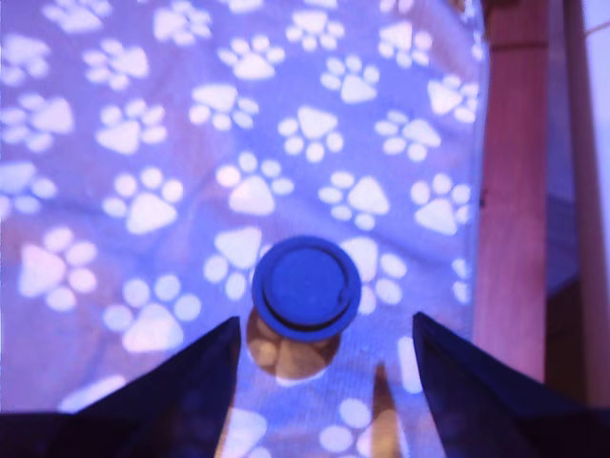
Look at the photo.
Query: What's the camera depth reading for the point at (457, 99), in inches? Number only.
Result: 9.0
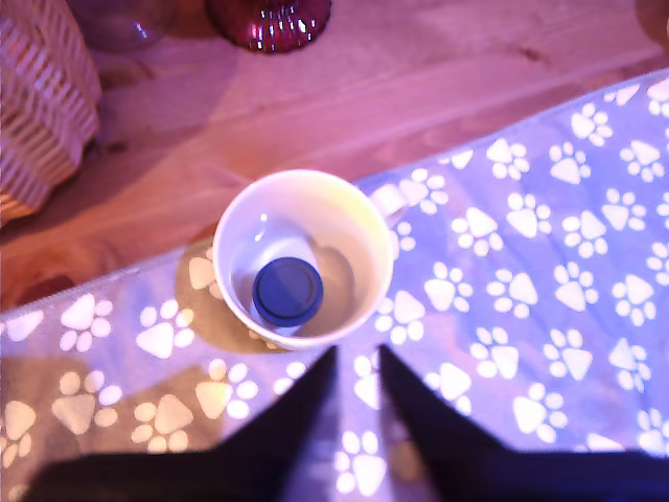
Query: What's the camera depth reading for the point at (49, 291), in inches? Number only.
Result: 10.7
